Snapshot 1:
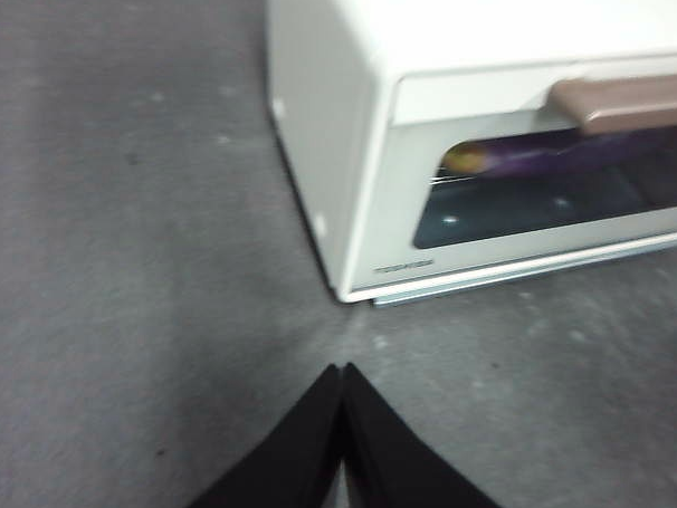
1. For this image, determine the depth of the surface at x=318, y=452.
about 3.5in
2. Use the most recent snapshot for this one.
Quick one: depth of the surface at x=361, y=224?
about 10.9in
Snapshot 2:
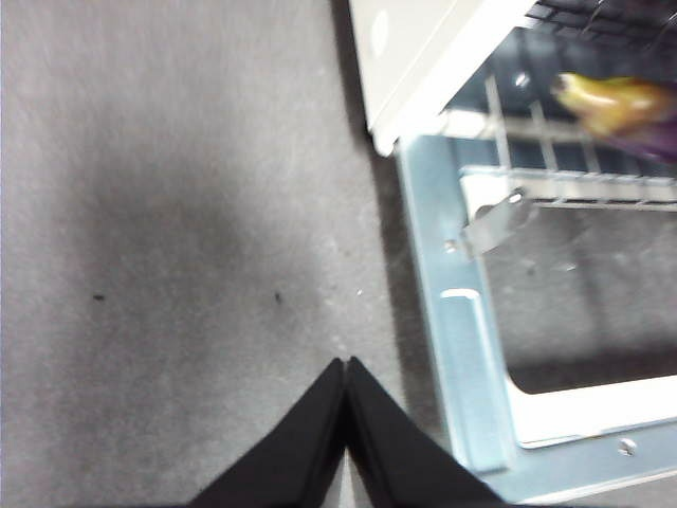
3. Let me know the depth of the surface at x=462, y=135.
about 9.4in
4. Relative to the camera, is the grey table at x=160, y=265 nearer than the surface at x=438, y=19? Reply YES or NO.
NO
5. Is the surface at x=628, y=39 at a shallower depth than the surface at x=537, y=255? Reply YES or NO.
NO
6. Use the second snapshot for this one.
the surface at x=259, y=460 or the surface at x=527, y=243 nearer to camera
the surface at x=259, y=460
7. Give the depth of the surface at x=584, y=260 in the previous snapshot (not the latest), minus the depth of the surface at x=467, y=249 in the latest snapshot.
6.8in
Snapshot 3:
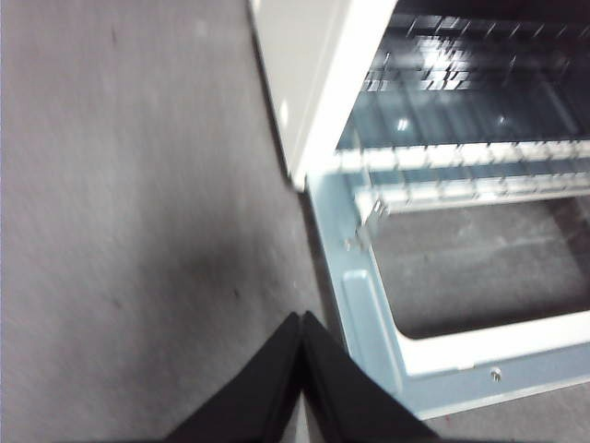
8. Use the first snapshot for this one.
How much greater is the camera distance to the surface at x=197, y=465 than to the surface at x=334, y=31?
about 2.0in
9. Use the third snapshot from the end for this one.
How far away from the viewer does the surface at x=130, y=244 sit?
about 15.0in
